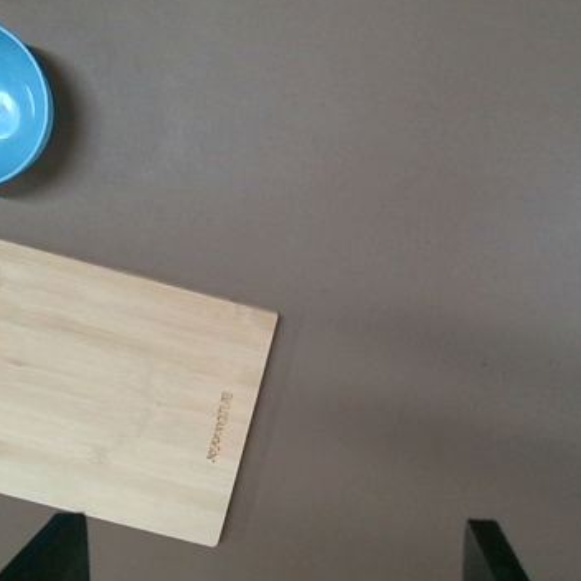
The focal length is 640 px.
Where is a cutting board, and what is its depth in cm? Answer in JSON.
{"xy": [119, 380], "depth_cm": 59.3}
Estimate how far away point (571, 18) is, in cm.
56.3
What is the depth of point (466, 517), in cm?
63.0
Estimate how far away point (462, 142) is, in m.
0.58
